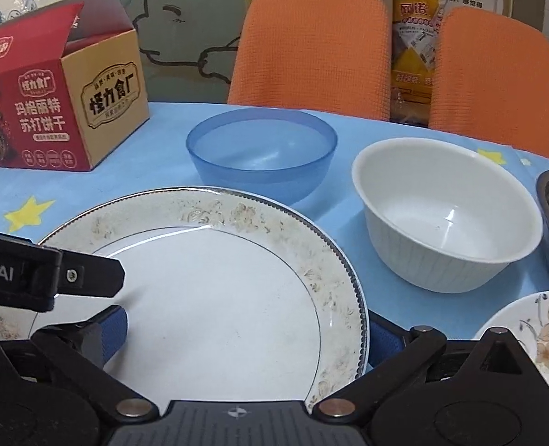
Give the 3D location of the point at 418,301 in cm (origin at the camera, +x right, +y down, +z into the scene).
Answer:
(8.0, 4.3, 17.6)

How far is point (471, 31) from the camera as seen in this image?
0.614 meters

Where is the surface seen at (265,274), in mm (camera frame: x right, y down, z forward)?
(-4, 24, 160)

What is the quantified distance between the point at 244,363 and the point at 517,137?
2.747 ft

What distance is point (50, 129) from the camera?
0.259m

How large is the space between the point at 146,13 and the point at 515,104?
56.24 inches

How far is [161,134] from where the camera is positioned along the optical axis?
1.110 feet

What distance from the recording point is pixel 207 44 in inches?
50.73

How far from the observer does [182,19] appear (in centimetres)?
123.5

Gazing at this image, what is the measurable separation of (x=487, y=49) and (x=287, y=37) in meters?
0.478

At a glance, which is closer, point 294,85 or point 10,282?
point 10,282

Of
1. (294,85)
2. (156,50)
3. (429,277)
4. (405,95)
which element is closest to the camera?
(429,277)

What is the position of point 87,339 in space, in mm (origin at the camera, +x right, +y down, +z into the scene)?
(-56, 36, 90)

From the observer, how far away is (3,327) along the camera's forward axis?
11.4 cm

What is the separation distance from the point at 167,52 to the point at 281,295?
150.7 cm

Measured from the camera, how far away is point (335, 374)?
0.113m

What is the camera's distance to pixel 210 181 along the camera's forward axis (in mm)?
208

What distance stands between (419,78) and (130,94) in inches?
37.77

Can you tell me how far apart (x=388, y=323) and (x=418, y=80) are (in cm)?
108.5

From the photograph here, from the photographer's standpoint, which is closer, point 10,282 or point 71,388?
point 71,388

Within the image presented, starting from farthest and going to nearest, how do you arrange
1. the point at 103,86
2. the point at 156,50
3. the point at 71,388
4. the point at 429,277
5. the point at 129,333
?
the point at 156,50 > the point at 103,86 > the point at 429,277 > the point at 129,333 > the point at 71,388

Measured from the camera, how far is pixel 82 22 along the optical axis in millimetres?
264

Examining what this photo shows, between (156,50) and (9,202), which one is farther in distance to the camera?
(156,50)
